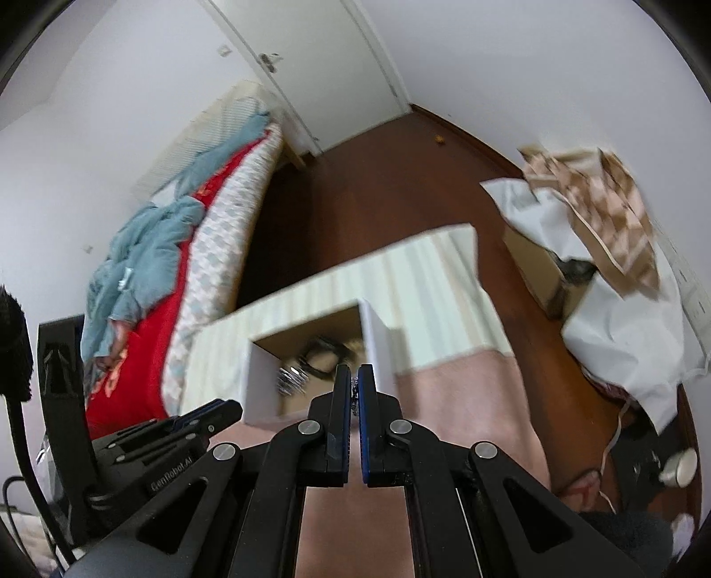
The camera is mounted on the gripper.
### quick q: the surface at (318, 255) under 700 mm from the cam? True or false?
false

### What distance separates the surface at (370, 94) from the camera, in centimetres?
Close to 173.9 cm.

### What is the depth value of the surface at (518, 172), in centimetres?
About 91.4 cm from the camera.

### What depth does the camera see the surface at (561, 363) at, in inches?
Estimated at 22.3 in.

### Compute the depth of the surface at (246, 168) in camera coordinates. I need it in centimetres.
Somewhere near 117.4 cm.

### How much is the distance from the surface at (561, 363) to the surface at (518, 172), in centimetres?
They're about 80.9 cm apart.

